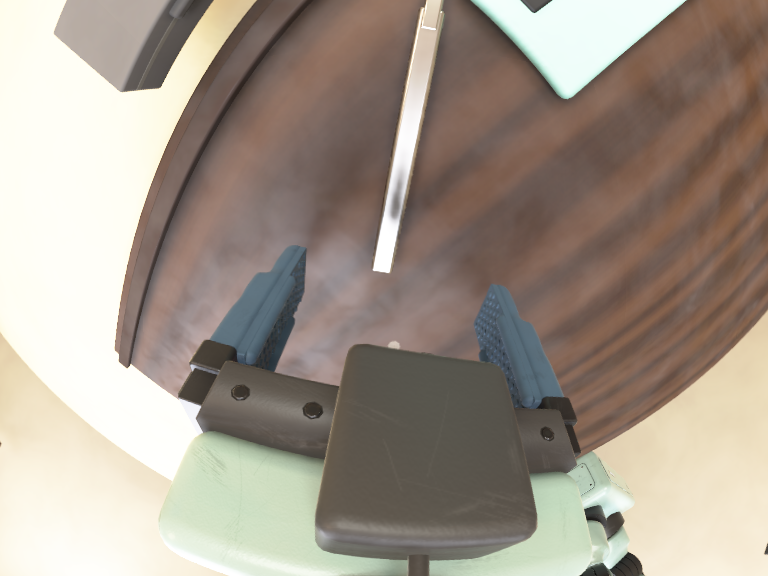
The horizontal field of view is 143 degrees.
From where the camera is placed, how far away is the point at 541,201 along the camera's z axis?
0.145 metres

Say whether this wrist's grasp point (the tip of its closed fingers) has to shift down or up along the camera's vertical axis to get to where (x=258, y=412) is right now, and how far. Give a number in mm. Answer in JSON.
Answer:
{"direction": "down", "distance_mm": 28}

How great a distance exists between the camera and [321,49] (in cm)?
11.1

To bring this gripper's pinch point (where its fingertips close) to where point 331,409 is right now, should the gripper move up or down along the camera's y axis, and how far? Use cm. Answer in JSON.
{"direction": "down", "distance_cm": 2.8}

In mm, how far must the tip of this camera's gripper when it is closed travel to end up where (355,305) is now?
40

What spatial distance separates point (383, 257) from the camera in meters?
0.164

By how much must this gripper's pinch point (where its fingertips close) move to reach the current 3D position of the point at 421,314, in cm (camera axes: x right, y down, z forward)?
(1.7, 1.7, 3.2)

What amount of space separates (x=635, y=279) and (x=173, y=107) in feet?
1.167

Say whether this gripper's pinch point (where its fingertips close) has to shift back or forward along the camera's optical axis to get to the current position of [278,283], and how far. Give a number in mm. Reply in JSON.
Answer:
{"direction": "back", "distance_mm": 39}

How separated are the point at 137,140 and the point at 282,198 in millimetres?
168

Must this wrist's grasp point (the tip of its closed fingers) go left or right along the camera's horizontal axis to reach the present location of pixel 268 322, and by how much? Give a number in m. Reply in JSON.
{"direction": "left", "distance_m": 0.046}

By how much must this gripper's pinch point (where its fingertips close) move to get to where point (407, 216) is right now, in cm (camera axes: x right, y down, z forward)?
(0.6, -3.7, -0.2)

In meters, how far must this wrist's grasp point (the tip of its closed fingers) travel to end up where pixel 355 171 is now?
0.062

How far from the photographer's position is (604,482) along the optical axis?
34.8 cm

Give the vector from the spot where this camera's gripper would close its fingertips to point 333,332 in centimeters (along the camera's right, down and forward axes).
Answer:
(-4.0, 3.0, 4.4)

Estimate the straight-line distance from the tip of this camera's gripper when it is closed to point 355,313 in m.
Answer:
0.045

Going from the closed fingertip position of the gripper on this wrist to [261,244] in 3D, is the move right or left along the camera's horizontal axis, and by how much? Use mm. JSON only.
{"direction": "left", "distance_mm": 78}

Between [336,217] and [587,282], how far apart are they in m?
0.160

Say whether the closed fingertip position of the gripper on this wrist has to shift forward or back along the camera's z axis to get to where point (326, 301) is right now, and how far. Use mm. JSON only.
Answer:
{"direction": "forward", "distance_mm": 31}

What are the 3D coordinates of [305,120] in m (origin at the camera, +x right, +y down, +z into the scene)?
(-0.038, -0.081, 0.130)
